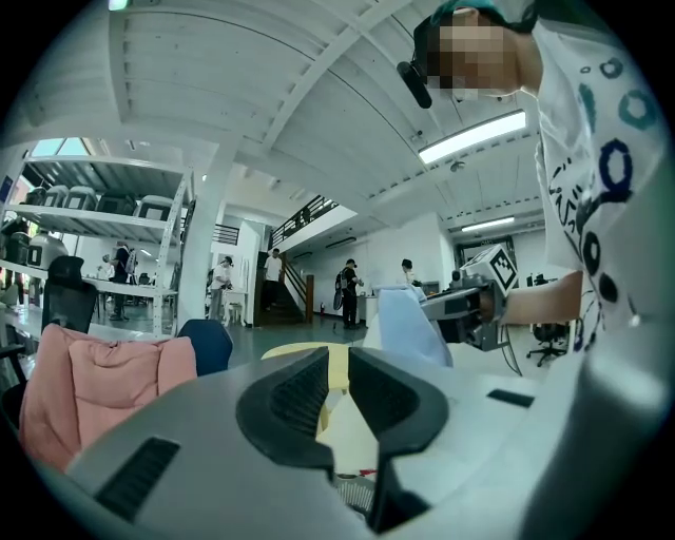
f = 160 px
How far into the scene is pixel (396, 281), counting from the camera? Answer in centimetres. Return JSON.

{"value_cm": 364}

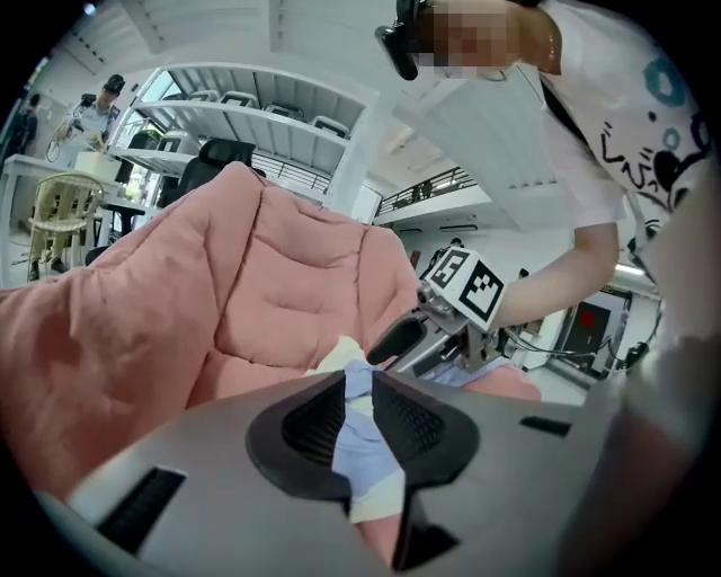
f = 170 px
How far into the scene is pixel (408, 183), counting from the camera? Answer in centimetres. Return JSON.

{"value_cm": 633}

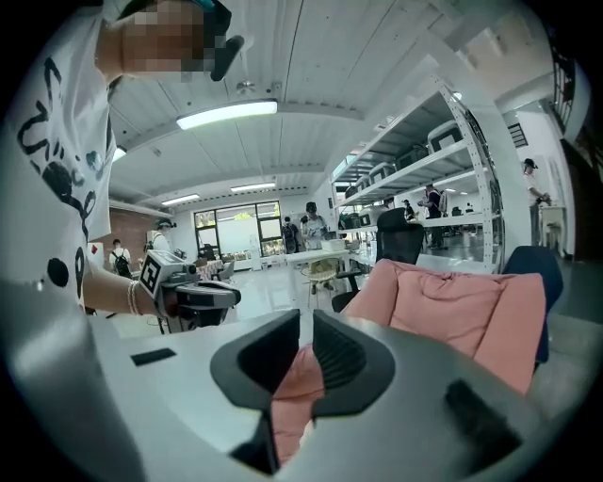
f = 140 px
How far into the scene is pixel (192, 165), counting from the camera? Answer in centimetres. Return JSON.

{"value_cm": 244}

